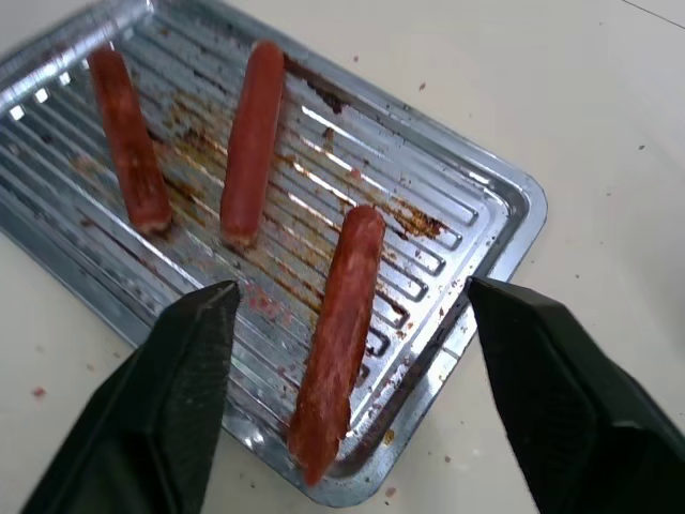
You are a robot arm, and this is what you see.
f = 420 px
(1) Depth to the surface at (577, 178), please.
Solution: 195 mm
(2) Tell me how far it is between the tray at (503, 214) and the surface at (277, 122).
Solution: 114 mm
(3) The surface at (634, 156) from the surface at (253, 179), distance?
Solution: 180 mm
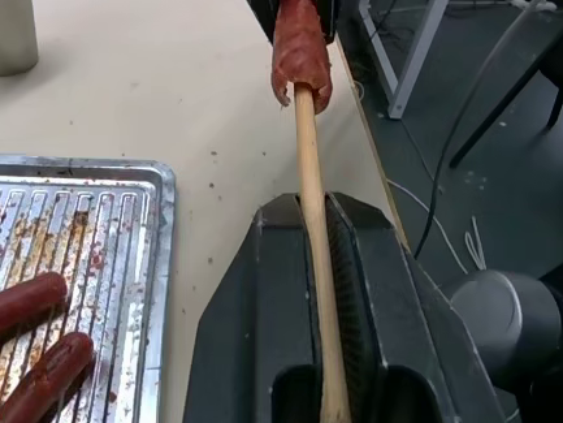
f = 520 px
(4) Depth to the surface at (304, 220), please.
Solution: 82 mm
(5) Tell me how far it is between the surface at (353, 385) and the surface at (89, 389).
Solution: 190 mm
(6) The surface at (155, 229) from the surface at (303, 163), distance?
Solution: 199 mm
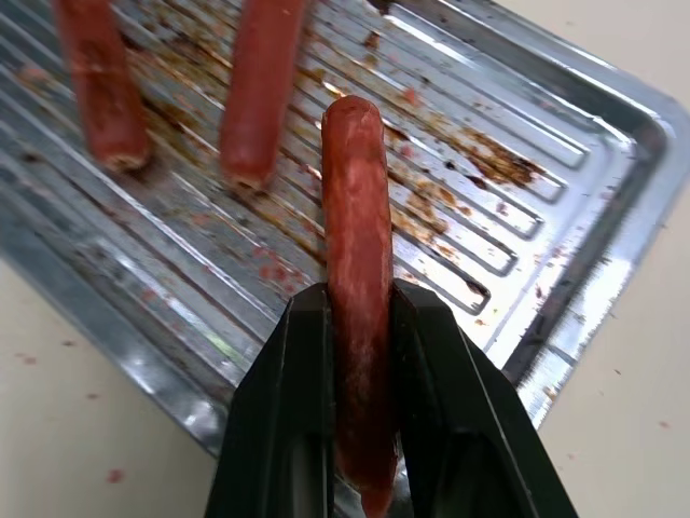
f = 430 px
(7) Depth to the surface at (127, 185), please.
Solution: 124 mm
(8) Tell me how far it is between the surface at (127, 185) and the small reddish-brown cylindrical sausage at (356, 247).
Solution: 76 mm
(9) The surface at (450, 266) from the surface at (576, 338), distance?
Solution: 36 mm
